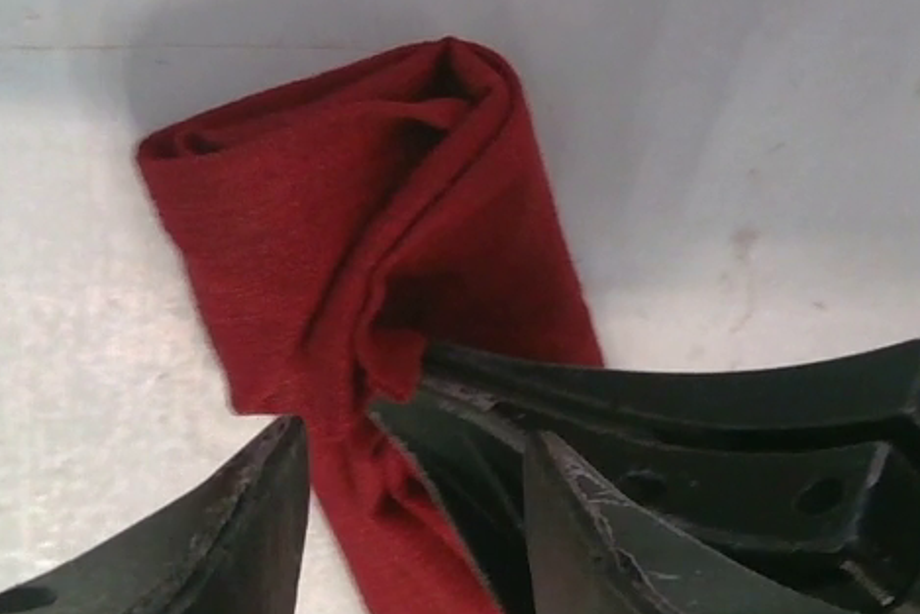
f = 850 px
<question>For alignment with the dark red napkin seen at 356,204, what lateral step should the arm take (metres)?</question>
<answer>left 0.011 metres</answer>
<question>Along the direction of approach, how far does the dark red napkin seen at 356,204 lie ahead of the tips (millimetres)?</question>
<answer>approx. 49 millimetres</answer>
